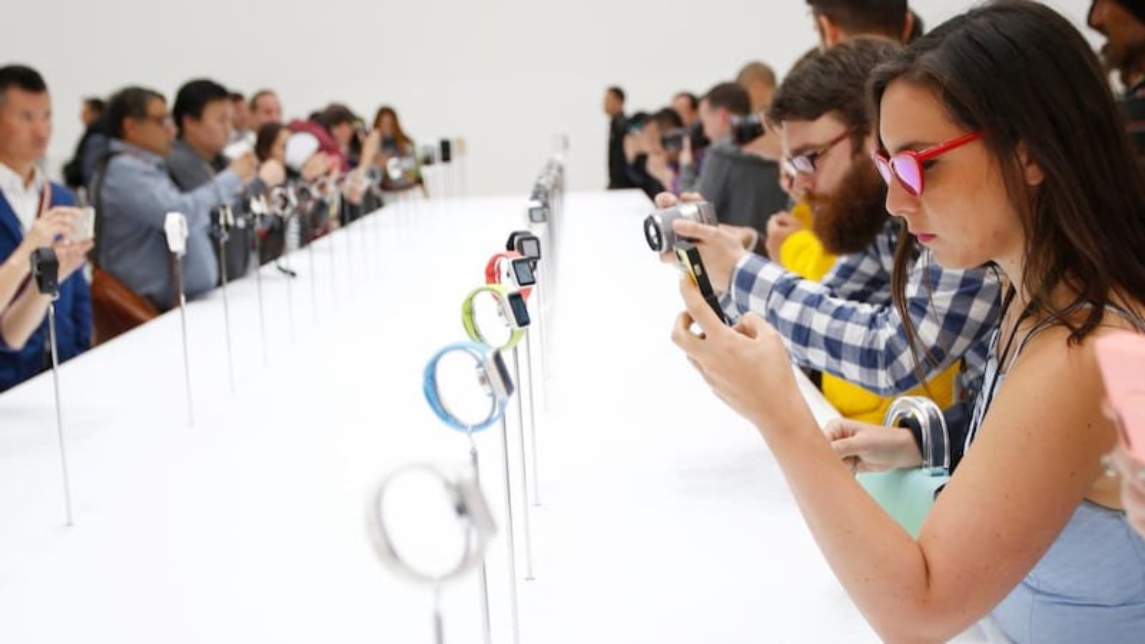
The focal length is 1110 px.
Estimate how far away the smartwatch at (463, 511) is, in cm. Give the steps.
Edge pixels: (367, 523), (495, 523)
True size ≈ 5.9 cm
Apparent size = 495 − 367 = 128 px
Distance from the camera = focal length × true size ÷ apparent size = 1110 × 5.9 ÷ 128 = 51.2 cm
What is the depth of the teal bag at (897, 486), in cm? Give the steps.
Edge pixels: (936, 404), (885, 511)
True size ≈ 12.2 cm
Apparent size = √((936 − 885)² + (511 − 404)²) = 119 px
Distance from the camera = focal length × true size ÷ apparent size = 1110 × 12.2 ÷ 119 = 113.8 cm
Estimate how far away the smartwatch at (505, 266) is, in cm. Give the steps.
Edge pixels: (485, 265), (535, 285)
True size ≈ 5.4 cm
Apparent size = √((535 − 485)² + (285 − 265)²) = 54 px
Distance from the camera = focal length × true size ÷ apparent size = 1110 × 5.4 ÷ 54 = 111.0 cm
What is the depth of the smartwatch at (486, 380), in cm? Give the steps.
Edge pixels: (468, 340), (468, 434)
True size ≈ 5.8 cm
Apparent size = 434 − 340 = 94 px
Distance from the camera = focal length × true size ÷ apparent size = 1110 × 5.8 ÷ 94 = 68.5 cm
